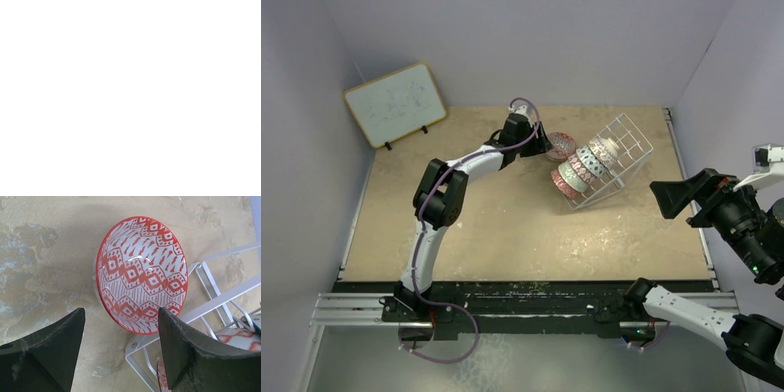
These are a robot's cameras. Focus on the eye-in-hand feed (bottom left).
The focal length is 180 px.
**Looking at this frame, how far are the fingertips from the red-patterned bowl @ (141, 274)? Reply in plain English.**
The red-patterned bowl @ (141, 274) is located 9.5 centimetres from the end effector's fingertips.

